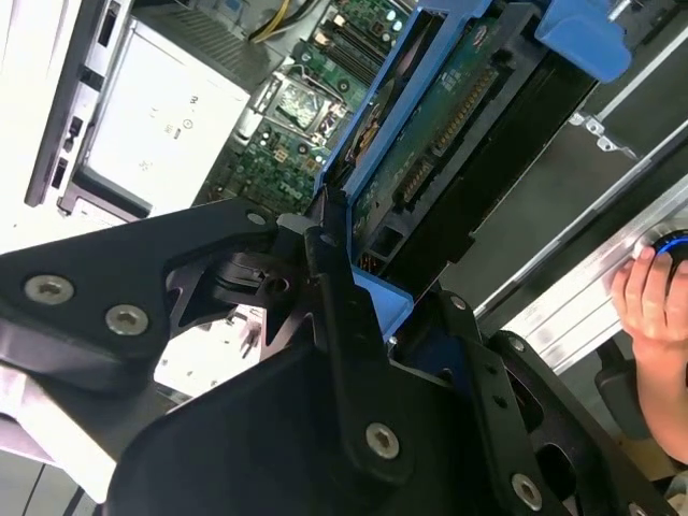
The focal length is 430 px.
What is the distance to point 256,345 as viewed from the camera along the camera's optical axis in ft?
1.889

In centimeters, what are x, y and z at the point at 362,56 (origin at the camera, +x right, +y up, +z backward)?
(1.9, 17.9, -38.0)

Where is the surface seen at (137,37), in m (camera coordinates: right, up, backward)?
(-0.123, 0.132, -0.254)

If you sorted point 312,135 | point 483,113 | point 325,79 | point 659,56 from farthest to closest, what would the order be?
point 312,135, point 325,79, point 659,56, point 483,113

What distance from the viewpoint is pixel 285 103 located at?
0.406m

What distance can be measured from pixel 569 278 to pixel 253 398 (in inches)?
21.73

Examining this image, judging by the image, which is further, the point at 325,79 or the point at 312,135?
the point at 312,135

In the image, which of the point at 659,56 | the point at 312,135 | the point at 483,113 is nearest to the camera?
the point at 483,113

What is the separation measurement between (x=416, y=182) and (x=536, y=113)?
33mm

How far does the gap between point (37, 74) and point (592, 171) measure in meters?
0.521

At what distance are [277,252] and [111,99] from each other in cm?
23.2

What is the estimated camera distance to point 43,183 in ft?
0.972

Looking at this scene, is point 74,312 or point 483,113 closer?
point 74,312

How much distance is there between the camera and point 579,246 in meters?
0.304

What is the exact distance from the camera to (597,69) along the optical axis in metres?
0.090

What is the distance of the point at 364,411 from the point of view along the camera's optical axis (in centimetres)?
6.7

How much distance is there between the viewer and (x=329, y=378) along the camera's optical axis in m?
0.071

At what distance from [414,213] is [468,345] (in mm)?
38

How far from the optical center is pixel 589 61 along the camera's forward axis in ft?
0.294

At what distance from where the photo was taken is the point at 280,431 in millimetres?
66

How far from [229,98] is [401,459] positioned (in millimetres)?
261

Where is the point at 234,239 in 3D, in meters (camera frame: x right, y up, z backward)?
(-0.025, 0.004, -0.098)

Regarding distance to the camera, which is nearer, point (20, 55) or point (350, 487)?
point (350, 487)
